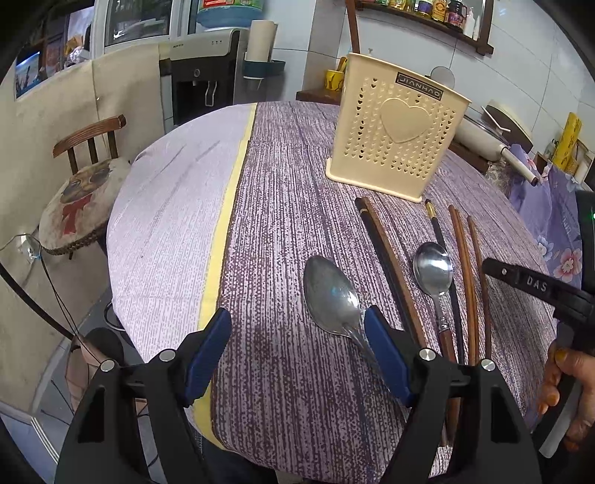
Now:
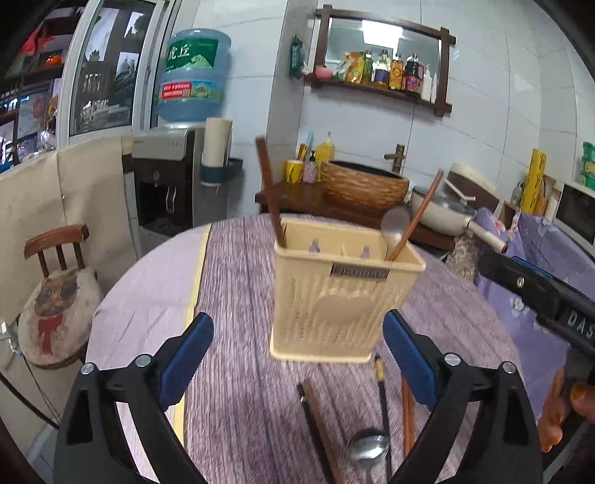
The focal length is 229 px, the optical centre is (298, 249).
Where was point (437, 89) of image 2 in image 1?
[479, 30]
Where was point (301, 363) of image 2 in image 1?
[358, 187]
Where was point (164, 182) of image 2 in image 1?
[204, 79]
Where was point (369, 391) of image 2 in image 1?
[424, 224]
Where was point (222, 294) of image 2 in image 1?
[274, 138]
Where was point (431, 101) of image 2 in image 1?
[474, 39]
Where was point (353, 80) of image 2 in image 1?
[397, 6]
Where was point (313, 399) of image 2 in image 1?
[373, 211]
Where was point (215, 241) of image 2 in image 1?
[263, 110]
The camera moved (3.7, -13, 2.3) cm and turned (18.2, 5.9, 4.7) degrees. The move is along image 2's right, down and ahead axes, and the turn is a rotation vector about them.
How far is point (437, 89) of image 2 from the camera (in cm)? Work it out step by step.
Match in image 1: (479, 30)
Lens distortion: too large to triangulate
Depth ≈ 76.5 cm
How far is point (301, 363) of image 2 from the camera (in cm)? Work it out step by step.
Match in image 1: (358, 187)
Lens distortion: too large to triangulate
Depth ≈ 25.2 cm
